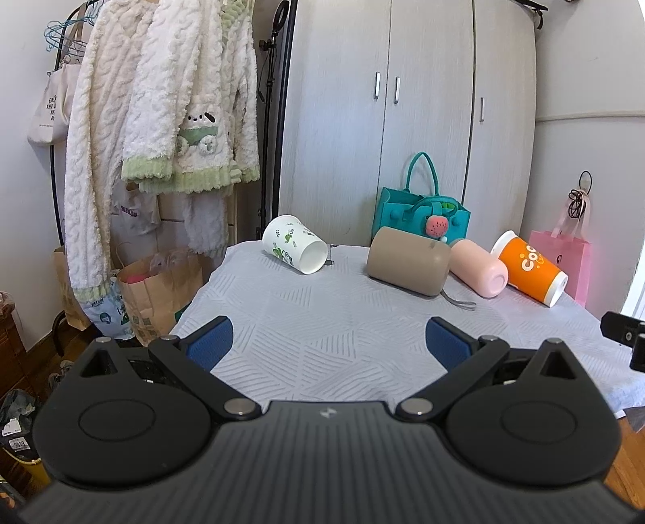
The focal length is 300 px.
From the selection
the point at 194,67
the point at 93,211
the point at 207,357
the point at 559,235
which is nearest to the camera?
the point at 207,357

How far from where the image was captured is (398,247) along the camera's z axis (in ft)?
1.281

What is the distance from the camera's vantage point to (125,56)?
57.2cm

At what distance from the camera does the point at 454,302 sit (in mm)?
380

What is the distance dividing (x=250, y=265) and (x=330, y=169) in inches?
26.46

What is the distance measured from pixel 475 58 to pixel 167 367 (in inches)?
51.63

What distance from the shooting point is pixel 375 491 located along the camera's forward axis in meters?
0.037

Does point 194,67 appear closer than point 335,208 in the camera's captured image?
Yes

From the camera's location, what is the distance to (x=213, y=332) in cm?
11.9

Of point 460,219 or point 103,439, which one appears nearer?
point 103,439

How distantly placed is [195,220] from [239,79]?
50.2 cm

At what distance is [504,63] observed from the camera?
91.1cm

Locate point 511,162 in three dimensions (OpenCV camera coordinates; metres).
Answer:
(0.784, -0.369, 1.059)

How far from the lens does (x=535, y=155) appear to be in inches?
41.84

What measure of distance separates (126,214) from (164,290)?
0.459 m

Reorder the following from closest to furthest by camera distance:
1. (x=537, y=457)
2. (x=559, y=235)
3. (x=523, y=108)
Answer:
(x=537, y=457) < (x=559, y=235) < (x=523, y=108)

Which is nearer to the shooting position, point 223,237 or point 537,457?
point 537,457

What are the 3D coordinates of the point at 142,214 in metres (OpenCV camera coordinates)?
(-0.762, -0.146, 1.078)

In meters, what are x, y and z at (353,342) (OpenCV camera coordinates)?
(0.027, 0.091, 0.285)

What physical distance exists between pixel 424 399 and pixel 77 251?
886 millimetres

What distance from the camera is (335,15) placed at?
823 mm

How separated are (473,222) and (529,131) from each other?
1.666 ft

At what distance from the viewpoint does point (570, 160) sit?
839 millimetres
